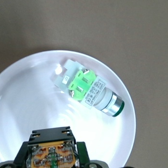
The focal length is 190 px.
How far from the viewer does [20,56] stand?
0.211 m

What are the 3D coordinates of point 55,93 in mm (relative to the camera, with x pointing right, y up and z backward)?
(-34, -11, -223)

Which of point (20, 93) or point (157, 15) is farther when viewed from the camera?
point (157, 15)

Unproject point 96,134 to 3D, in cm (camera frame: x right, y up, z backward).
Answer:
(1.6, -6.5, -24.1)

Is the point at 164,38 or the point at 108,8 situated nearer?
the point at 108,8

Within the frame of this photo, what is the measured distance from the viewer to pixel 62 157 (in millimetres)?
128

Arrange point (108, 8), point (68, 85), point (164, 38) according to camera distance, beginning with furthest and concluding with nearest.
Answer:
point (164, 38) > point (108, 8) > point (68, 85)

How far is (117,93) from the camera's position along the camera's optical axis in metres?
0.235

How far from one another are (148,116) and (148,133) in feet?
0.079

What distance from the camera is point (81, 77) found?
20.1cm

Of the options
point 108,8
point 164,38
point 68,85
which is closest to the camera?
point 68,85

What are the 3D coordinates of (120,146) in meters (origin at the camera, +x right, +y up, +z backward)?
(0.046, -0.080, -0.244)

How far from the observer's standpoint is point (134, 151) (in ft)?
0.859

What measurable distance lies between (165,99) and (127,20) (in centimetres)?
11.7

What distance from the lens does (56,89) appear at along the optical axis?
0.223 metres

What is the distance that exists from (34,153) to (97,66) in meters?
0.124

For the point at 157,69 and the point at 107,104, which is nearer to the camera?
the point at 107,104

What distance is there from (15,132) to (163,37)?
22.2cm

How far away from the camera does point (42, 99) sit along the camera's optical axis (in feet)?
0.722

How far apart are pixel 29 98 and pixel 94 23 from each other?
119mm

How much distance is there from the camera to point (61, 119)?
0.749 feet

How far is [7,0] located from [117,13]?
131 mm

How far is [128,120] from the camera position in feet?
0.783
